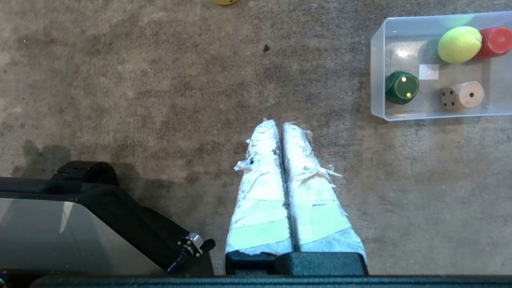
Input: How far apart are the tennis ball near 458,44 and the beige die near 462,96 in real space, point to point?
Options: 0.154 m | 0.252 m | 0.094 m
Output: 0.094 m
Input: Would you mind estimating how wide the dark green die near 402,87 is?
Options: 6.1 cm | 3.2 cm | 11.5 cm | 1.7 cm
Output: 6.1 cm
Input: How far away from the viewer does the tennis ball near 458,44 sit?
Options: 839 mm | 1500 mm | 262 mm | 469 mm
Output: 469 mm
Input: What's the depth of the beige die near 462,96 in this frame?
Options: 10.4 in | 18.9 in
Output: 18.9 in
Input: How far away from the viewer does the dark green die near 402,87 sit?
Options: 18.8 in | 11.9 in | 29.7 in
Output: 18.8 in
